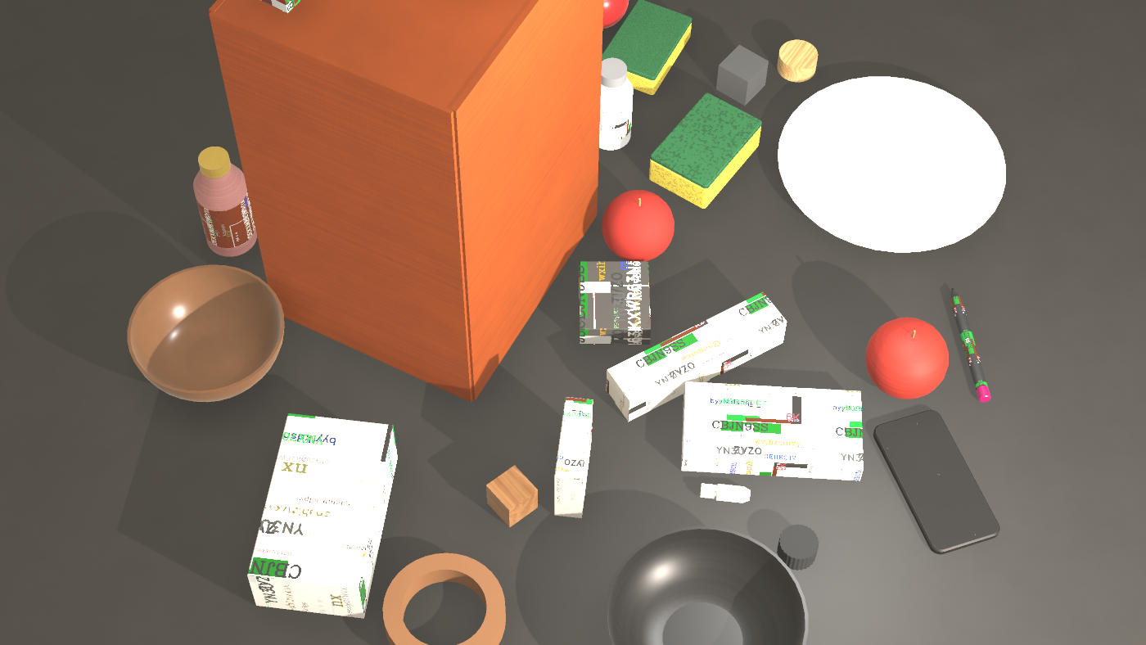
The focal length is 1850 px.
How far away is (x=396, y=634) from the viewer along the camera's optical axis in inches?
64.27

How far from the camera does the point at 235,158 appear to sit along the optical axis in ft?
6.466

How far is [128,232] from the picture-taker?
6.276ft

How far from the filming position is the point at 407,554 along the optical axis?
1.704m

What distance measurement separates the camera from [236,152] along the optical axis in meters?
1.975

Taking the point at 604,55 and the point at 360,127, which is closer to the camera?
the point at 360,127

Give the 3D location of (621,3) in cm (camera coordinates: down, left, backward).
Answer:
(-35.3, -5.4, -204.4)

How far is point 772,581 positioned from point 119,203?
0.794m

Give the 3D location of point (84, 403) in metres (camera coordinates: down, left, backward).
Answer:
(0.079, 0.474, -1.794)

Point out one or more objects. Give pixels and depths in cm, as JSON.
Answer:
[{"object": "plate", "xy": [891, 164], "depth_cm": 196.9}, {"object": "plug", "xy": [725, 493], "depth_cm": 172.9}]

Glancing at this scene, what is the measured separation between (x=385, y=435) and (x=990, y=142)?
0.736 metres

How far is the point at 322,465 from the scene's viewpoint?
168.6 cm

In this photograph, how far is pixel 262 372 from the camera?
1.754m

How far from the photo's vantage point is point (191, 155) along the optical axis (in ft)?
6.471

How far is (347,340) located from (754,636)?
497 mm

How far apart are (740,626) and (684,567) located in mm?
73

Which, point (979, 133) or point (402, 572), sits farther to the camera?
point (979, 133)

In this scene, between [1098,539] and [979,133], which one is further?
[979,133]
